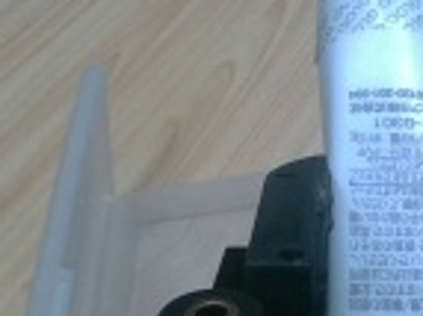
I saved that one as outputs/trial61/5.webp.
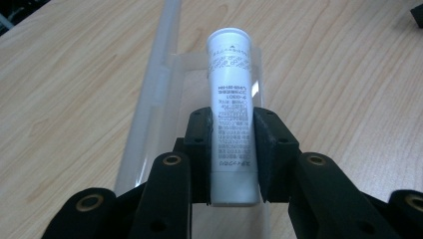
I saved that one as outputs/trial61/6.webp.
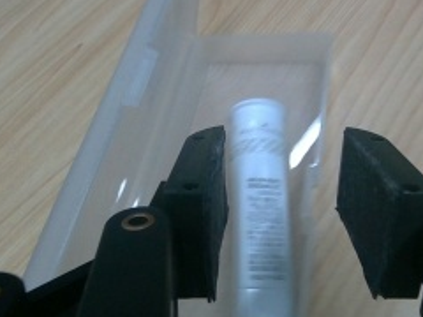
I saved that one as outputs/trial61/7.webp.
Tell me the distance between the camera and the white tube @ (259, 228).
around 12.3 centimetres

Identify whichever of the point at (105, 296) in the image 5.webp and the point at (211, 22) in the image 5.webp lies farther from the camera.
the point at (211, 22) in the image 5.webp

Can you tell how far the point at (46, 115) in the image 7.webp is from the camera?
around 23.1 centimetres

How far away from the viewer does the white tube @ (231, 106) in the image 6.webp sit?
around 9.8 centimetres

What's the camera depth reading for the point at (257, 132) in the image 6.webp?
around 9.2 centimetres

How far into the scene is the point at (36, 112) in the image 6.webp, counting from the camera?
around 21.1 centimetres

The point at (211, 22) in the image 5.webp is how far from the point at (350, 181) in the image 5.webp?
around 26.2 centimetres

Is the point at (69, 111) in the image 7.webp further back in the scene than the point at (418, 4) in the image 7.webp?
yes

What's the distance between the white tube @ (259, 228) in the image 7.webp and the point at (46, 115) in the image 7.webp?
around 16.2 centimetres

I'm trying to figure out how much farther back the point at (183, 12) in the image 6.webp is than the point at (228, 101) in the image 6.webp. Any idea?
around 14.2 centimetres

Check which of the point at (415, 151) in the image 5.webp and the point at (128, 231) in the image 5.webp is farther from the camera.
the point at (128, 231) in the image 5.webp

